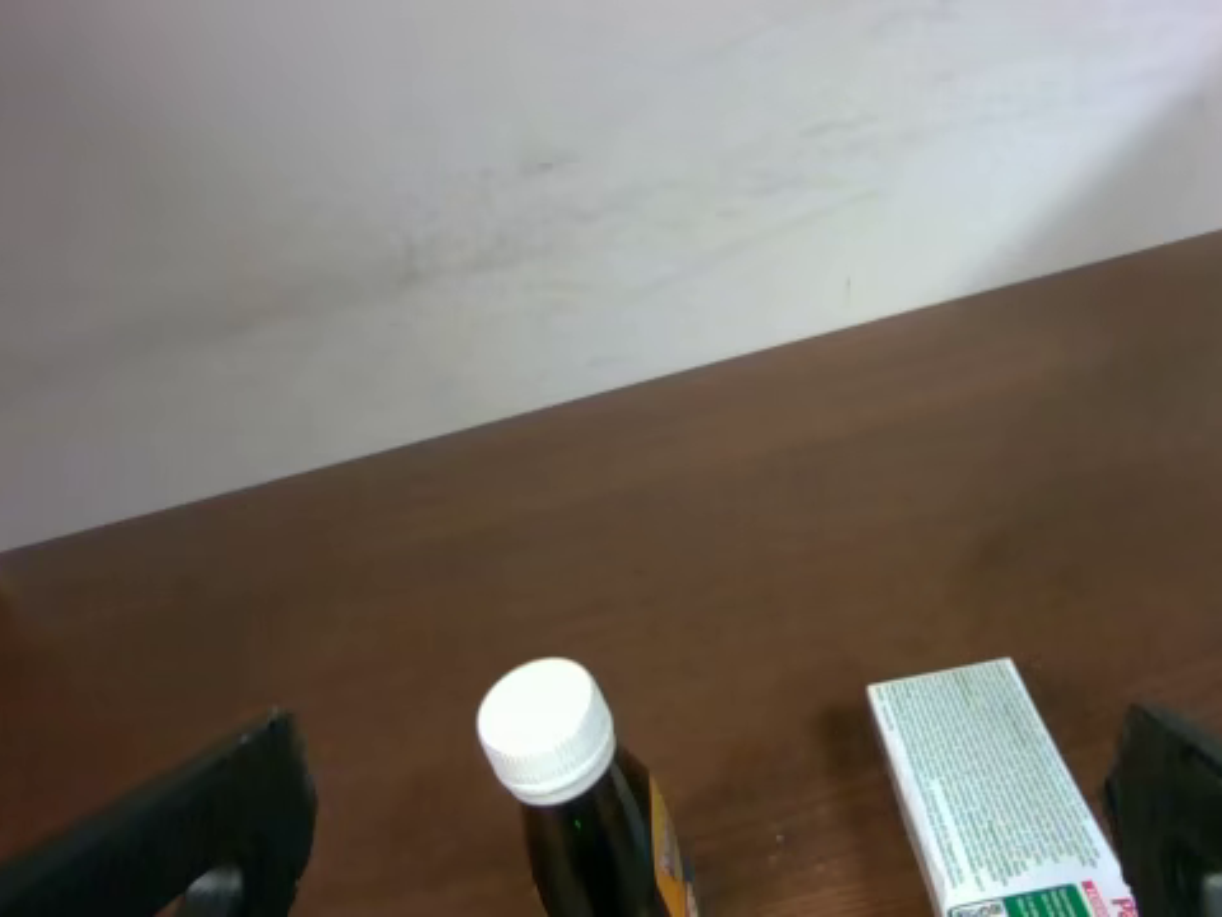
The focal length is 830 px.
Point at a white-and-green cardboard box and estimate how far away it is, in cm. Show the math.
Location: (1011, 852)
Edges: (910, 833), (1071, 776)
Size in pixels = sqrt((1071 - 910)^2 + (833 - 776)^2) = 171 px
True size: about 5.1 cm
Distance = focal length * true size / size in pixels = 830 * 5.1 / 171 = 24.8 cm
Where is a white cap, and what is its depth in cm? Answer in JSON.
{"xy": [543, 711], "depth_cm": 17.4}
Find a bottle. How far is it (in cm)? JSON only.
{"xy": [599, 836], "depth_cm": 18.4}
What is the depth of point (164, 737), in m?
0.408
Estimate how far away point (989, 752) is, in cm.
25.9
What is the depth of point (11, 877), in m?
0.060
